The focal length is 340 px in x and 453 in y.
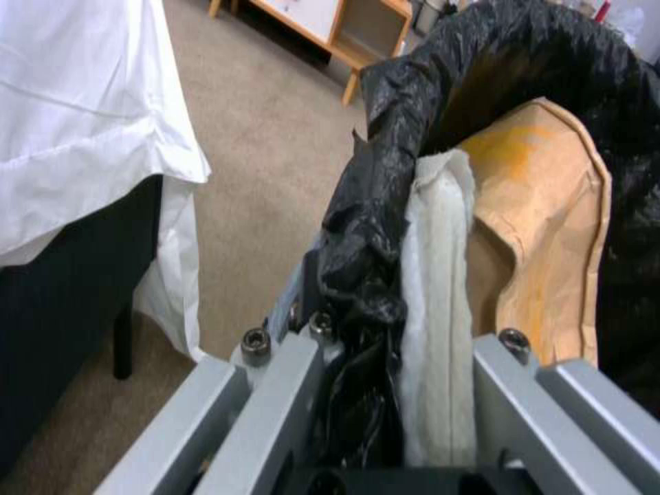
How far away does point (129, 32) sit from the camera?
234 millimetres

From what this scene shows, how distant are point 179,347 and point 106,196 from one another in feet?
1.251

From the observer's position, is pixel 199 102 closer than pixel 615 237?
No

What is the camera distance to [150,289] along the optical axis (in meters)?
0.518

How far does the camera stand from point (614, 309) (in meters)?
0.181

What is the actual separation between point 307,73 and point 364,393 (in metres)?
1.665

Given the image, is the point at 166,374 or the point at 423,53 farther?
the point at 166,374

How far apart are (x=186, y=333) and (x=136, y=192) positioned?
0.242m

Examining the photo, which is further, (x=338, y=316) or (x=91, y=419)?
(x=91, y=419)

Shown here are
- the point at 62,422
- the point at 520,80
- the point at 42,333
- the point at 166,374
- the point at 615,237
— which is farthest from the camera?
the point at 166,374

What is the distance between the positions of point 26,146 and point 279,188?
0.823 meters

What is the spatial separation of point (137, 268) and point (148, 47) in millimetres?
235

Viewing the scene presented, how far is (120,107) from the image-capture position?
9.31 inches

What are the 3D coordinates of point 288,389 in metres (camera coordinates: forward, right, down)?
(0.075, -0.009, 0.024)

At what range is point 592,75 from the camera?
0.149 meters

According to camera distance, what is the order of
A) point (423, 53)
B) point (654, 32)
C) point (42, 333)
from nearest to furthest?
point (423, 53)
point (42, 333)
point (654, 32)

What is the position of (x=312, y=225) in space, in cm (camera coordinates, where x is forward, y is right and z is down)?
(96.4, -4.5, -4.9)

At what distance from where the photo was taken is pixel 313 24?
1.451 metres

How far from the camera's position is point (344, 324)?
0.093 metres

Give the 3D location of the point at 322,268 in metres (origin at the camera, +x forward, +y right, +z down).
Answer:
(0.099, -0.002, 0.005)

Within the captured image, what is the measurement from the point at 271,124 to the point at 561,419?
47.95 inches

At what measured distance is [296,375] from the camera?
7.9 cm

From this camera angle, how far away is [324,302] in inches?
3.88
